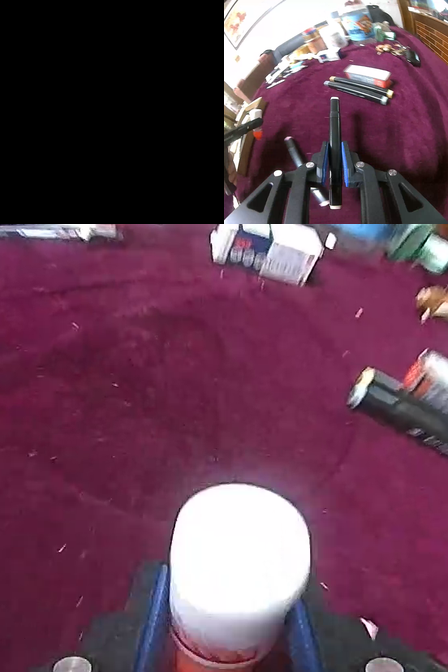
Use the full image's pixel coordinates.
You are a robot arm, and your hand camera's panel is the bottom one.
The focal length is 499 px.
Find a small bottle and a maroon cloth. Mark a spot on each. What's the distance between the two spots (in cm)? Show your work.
Small bottle: at (238, 559), depth ≈ 9.8 cm
Maroon cloth: at (87, 405), depth ≈ 23.9 cm
Difference in the image plane ≈ 8.2 cm
Depth difference = 23.9 - 9.8 = 14.1 cm
Distance = √(difference in the image plane² + depth difference²) = √(8.2² + 14.1²) = 16.3 cm
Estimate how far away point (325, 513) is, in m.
0.243
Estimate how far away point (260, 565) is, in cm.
9.8
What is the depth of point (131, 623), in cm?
9.2
